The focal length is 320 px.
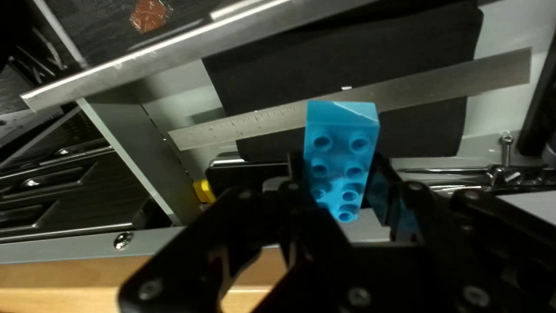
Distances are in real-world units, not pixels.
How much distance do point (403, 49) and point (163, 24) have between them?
3.495 feet

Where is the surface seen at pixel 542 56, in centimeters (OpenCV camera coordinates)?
(22.1, -8.5, 26.9)

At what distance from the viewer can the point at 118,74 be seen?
26.5 centimetres

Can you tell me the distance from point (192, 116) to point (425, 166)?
26.3 cm

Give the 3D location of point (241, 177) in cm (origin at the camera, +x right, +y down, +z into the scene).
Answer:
(-4.3, 2.3, 36.5)

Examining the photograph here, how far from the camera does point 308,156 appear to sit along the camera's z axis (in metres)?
0.148

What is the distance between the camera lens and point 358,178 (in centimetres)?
15.2

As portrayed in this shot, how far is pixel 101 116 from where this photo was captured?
319mm

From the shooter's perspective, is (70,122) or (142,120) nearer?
(142,120)

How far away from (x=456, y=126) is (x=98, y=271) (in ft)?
1.239

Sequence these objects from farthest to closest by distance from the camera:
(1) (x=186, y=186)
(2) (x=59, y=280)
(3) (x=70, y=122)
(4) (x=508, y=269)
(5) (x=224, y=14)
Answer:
1. (3) (x=70, y=122)
2. (1) (x=186, y=186)
3. (2) (x=59, y=280)
4. (5) (x=224, y=14)
5. (4) (x=508, y=269)

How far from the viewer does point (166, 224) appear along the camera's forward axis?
0.412 m

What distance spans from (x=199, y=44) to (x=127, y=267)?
0.232 meters

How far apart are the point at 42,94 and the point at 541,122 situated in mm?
439

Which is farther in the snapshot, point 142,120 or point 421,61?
point 142,120

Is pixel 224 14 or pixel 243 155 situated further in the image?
pixel 243 155

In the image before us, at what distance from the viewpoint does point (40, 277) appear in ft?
1.153

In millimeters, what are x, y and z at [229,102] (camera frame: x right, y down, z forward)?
(-50, -55, 319)

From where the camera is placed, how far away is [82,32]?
3.845 ft

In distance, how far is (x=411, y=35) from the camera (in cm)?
24.9

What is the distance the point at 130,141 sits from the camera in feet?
1.151

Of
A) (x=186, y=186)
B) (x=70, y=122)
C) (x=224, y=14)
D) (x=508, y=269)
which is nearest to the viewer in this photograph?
(x=508, y=269)

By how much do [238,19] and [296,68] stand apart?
0.075 metres
